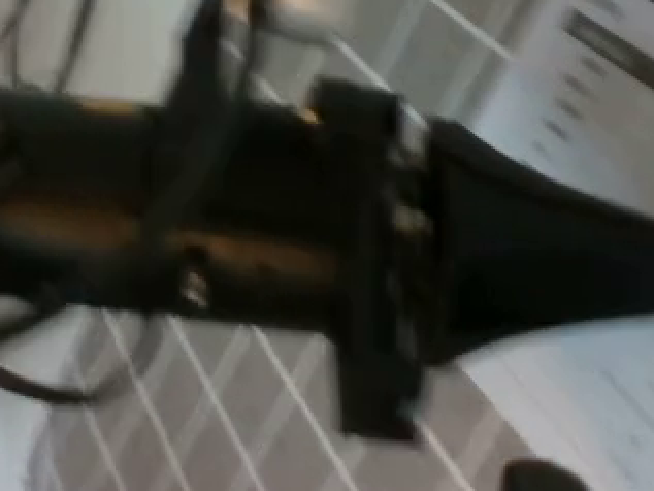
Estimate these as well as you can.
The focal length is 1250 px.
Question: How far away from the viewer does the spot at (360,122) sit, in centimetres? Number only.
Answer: 32.8

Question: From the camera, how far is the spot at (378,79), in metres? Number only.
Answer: 0.489

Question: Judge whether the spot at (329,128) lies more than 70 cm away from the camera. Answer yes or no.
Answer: No.

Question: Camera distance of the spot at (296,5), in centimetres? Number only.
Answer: 29.8

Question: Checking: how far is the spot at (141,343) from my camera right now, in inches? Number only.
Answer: 24.0

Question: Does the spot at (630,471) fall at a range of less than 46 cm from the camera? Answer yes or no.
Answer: Yes.

